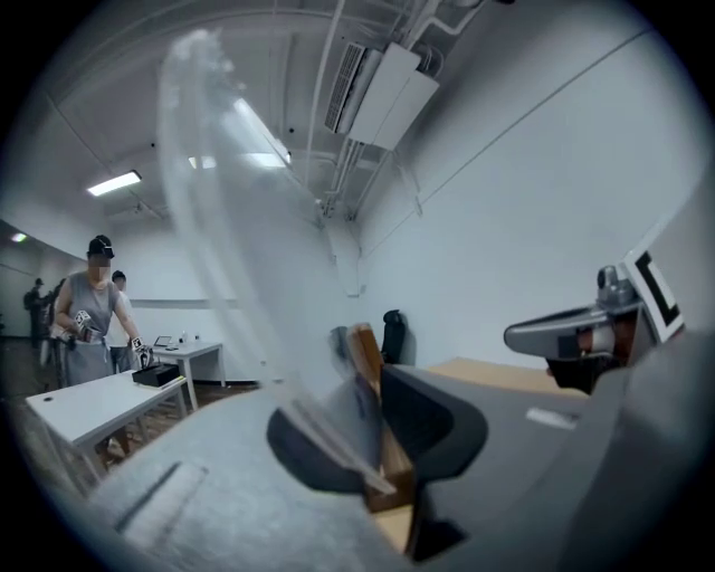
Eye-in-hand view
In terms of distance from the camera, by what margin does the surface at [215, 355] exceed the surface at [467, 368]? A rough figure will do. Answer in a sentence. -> Taking the surface at [467, 368] as the reference, the surface at [215, 355] is farther away by 117cm.
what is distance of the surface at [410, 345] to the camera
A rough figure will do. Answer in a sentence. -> The range from the camera to the surface at [410, 345] is 170cm.
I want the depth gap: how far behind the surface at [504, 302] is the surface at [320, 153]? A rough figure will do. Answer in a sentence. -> Relative to the surface at [504, 302], the surface at [320, 153] is further back by 97cm.
